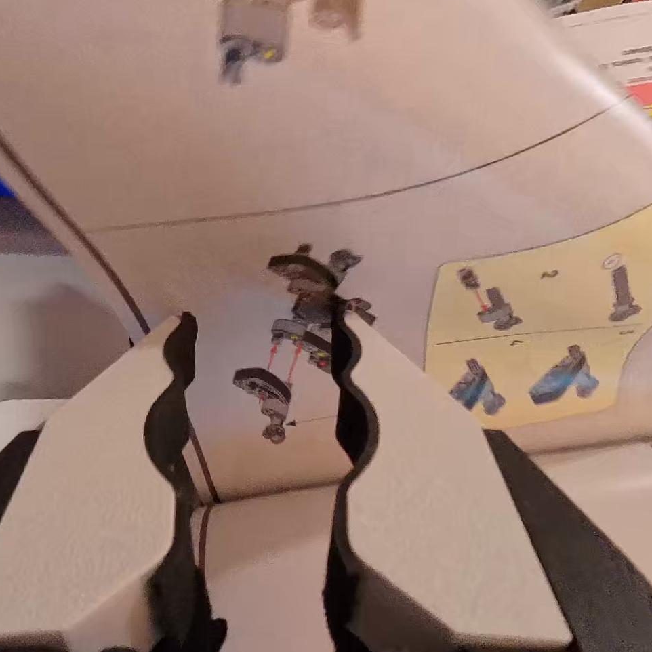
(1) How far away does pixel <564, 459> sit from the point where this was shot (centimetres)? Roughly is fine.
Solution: 20 cm
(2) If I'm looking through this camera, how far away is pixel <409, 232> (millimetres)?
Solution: 141 mm
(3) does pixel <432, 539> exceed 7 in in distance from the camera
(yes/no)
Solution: No
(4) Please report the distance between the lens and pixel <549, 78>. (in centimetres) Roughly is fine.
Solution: 13 cm
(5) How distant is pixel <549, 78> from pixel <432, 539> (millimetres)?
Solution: 103 mm
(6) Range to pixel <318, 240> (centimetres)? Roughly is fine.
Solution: 14 cm
